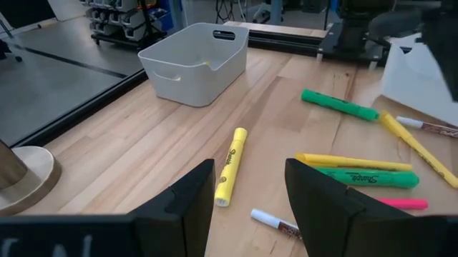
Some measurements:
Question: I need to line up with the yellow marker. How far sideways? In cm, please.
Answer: Left: 1.1 centimetres

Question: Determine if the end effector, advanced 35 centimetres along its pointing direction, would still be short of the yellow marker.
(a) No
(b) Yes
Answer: (a) No

